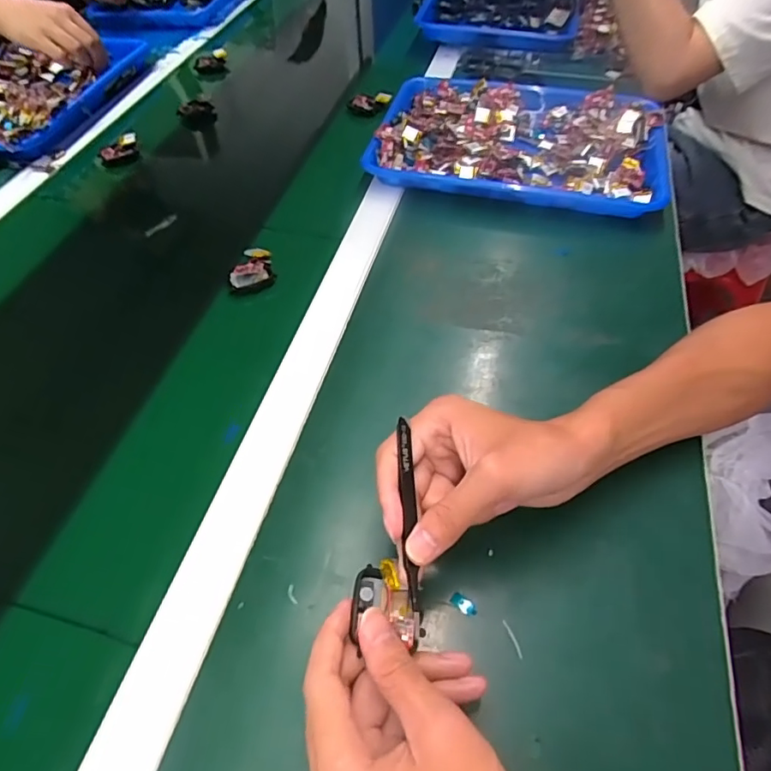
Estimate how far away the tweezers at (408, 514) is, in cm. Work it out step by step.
Edges: (402, 417), (414, 612)
Real span across the line of sight ≈ 11.0 cm
Span in the image = √((414 - 402)² + (612 - 417)²) = 195 px
Focal length ≈ 530 px
Distance from the camera = focal length × real span / span in the image = 530 × 11.0 / 195 = 29.9 cm
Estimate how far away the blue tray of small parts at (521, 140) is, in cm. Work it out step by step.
Edges: (369, 142), (671, 185)
Real span across the line of sight ≈ 37.0 cm
Span in the image = √((671 - 369)² + (185 - 142)²) = 305 px
Distance from the camera = focal length × real span / span in the image = 530 × 37.0 / 305 = 64.3 cm
